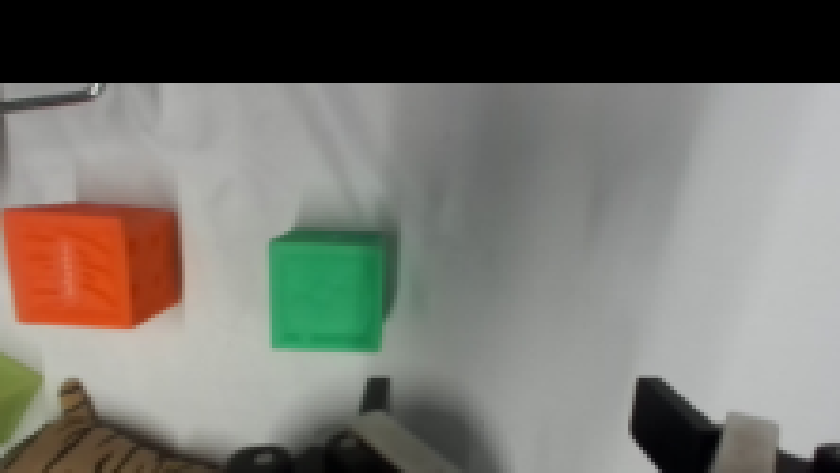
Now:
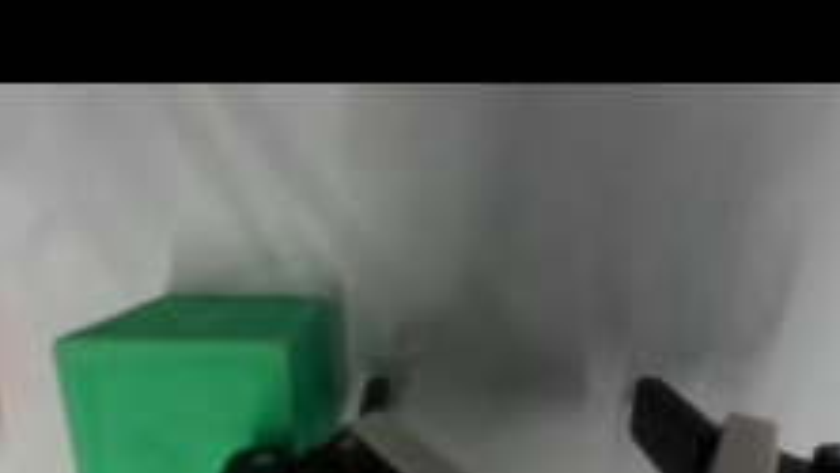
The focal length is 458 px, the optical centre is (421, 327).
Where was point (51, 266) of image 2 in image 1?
[225, 209]
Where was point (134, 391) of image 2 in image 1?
[305, 270]
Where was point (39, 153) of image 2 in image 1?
[226, 141]
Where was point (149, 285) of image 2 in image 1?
[282, 223]
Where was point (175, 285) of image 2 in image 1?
[298, 223]
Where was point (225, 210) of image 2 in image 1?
[332, 179]
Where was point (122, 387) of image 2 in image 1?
[299, 268]
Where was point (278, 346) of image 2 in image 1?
[378, 250]
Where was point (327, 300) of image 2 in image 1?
[387, 236]
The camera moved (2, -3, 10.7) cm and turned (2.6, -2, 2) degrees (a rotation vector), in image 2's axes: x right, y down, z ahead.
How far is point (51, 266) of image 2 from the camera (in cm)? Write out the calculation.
Match in image 1: (225, 209)
Lens distortion: small
With the camera's turn undone = (225, 209) rotated by (-2.6, 2, -2) degrees = (242, 239)
Parallax in x = 242 - 51 = 191 px
Pixels from centre = 242 - 421 = -179 px
Depth = (focal length · move right - pixels from centre · move ahead) / parallax = (458 · 2 - (-179) · 10.7) / 191 = (916 - (-1915.3)) / 191 = 2831.3 / 191 = 14.8 cm
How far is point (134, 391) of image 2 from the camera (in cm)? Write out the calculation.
Match in image 1: (305, 270)
Lens distortion: small
With the camera's turn undone = (305, 270) rotated by (-2.6, 2, -2) degrees = (321, 295)
Parallax in x = 321 - 134 = 187 px
Pixels from centre = 321 - 421 = -100 px
Depth = (focal length · move right - pixels from centre · move ahead) / parallax = (458 · 2 - (-100) · 10.7) / 187 = (916 - (-1070)) / 187 = 1986 / 187 = 10.6 cm
